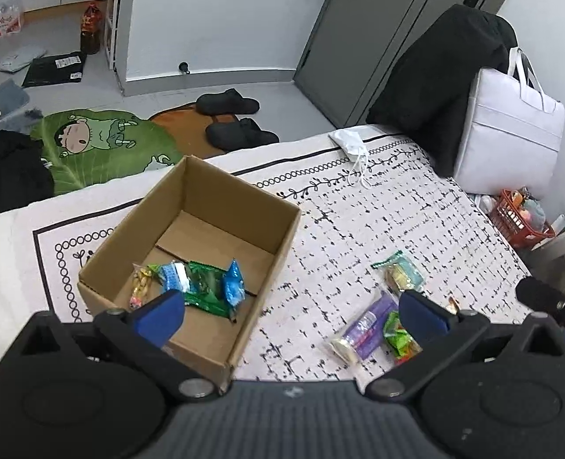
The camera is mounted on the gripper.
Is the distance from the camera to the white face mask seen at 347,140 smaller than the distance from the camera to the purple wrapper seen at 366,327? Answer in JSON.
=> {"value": false}
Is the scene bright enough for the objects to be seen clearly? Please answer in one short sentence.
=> The scene is brightly lit, and the objects can be seen clearly.
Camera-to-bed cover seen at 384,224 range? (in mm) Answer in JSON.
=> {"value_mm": 522}
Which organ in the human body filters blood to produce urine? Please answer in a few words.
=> The kidney
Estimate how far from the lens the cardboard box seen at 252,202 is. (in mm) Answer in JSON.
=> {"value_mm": 380}
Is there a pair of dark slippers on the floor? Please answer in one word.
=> Yes
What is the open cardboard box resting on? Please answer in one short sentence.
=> The open cardboard box is resting on a table with a white patterned cover.
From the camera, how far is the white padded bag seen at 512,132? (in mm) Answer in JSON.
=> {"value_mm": 585}
